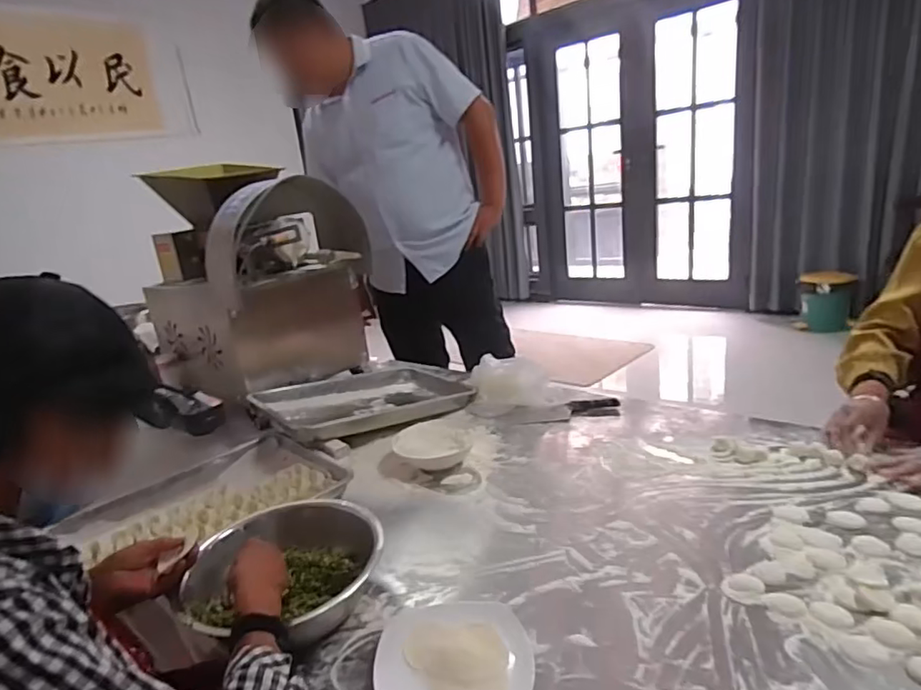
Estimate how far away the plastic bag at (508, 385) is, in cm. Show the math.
Edges: (469, 381), (548, 381)
Real size ≈ 19.2 cm
Size in the image = 548 - 469 = 79 px
Focal length ≈ 570 px
Distance = focal length * real size / size in the image = 570 * 19.2 / 79 = 138.5 cm
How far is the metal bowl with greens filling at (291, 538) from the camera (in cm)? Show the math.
Edges: (183, 578), (370, 578)
Real size ≈ 26.0 cm
Size in the image = 370 - 183 = 187 px
Distance = focal length * real size / size in the image = 570 * 26.0 / 187 = 79.3 cm
